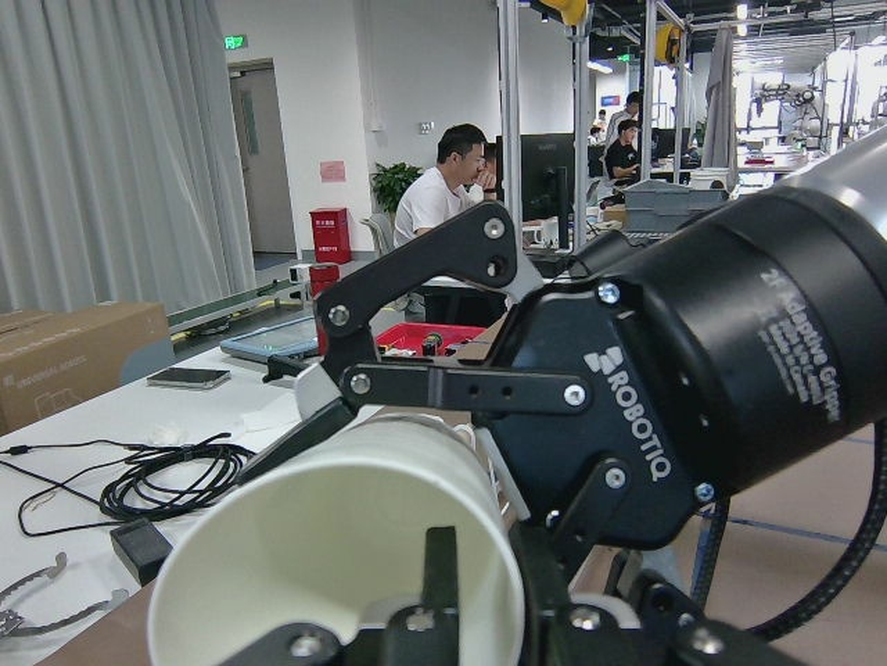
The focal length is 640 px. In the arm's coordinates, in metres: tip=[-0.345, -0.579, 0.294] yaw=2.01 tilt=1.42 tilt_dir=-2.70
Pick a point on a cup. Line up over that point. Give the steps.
Cup: pixel (319, 541)
Spot straight below the gripper: (496, 566)
Offset right in the picture ≈ -0.052 m
Offset up in the picture ≈ 0.031 m
Picture right, in the arm's axes = (cos(yaw), sin(yaw)) = (cos(2.01), sin(2.01)) = (-0.425, 0.905)
Picture up, in the arm's axes = (-sin(yaw), cos(yaw)) = (-0.905, -0.425)
Move = offset right × picture right + offset up × picture up = -0.052 × (-0.425, 0.905) + 0.031 × (-0.905, -0.425) = (-0.006, -0.060) m
Goal = tip + move = (-0.345, -0.579) + (-0.006, -0.060) = (-0.351, -0.639) m
Distance to move = √((-0.006)² + (-0.060)²) = 0.060 m
Lined up already (within 0.02 m)? 0.060 ≥ 0.02, so no
